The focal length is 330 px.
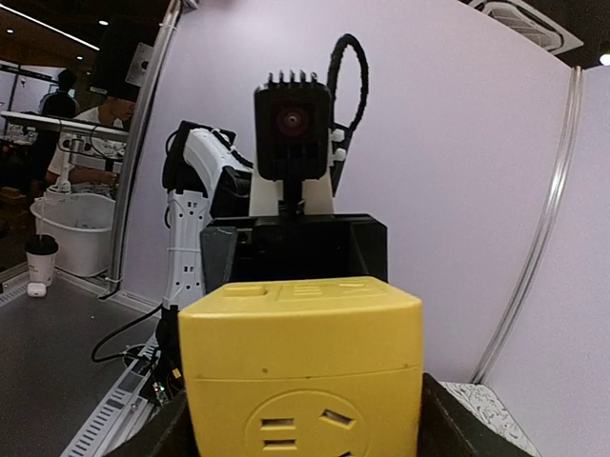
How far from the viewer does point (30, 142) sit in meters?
2.373

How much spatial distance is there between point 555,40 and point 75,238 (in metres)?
2.744

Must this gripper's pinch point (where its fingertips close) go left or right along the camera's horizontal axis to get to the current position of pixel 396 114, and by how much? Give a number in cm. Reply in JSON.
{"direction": "right", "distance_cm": 19.3}

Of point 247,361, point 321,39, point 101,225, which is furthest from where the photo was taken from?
point 101,225

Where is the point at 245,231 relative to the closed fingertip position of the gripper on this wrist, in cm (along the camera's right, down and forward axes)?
(-3.4, -5.0, 8.1)

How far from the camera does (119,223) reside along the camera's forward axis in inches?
26.57

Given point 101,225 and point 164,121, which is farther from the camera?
point 101,225

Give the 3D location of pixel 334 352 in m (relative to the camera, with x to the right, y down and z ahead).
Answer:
(0.006, 0.027, 0.067)

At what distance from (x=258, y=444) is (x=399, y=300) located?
0.159 ft

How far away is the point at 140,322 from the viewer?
0.636 meters

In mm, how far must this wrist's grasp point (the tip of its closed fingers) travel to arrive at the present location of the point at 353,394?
32

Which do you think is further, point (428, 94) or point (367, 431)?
point (428, 94)

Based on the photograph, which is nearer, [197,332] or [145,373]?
[197,332]

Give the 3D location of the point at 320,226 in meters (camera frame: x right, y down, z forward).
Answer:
(0.007, 0.000, 0.170)

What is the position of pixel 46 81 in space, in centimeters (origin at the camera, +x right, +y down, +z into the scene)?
(-317.5, -177.4, 280.1)

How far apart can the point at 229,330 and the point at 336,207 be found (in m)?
0.639

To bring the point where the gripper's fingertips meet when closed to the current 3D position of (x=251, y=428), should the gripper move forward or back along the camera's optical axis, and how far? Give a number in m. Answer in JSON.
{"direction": "back", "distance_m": 0.028}

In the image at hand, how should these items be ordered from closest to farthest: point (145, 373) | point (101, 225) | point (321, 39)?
point (145, 373) → point (321, 39) → point (101, 225)

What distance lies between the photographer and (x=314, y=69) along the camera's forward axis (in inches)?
25.01

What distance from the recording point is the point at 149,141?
0.656m

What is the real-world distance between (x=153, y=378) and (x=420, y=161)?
0.688 metres

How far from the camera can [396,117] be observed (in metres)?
0.660

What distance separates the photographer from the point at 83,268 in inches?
27.69

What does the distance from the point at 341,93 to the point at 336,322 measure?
2.114ft

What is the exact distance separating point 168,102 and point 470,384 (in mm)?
1090

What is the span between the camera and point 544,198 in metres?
0.699

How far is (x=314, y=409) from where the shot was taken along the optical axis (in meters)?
0.066
